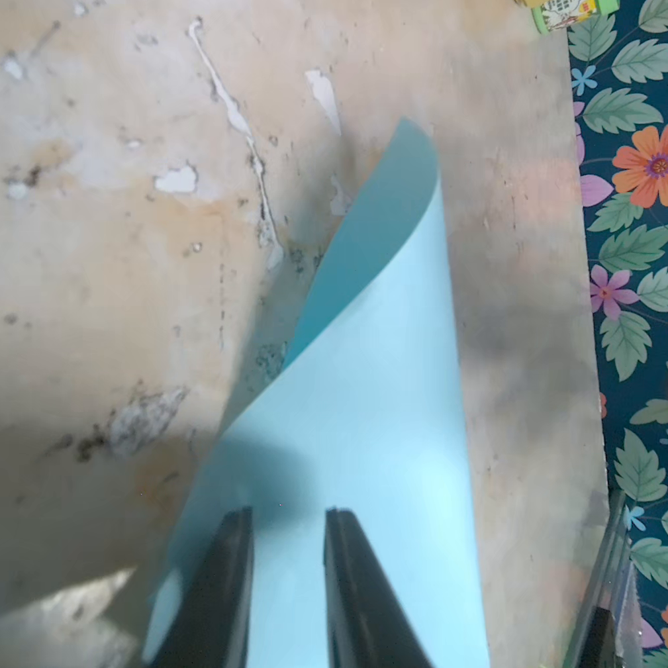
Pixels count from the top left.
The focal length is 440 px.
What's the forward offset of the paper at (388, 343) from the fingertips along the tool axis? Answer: 1.5in
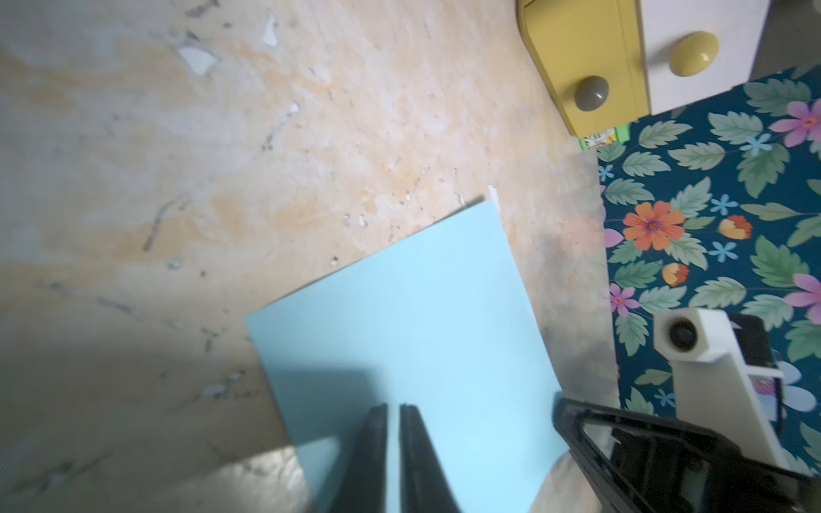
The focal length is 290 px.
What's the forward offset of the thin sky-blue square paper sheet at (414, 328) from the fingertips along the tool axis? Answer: 1.0in
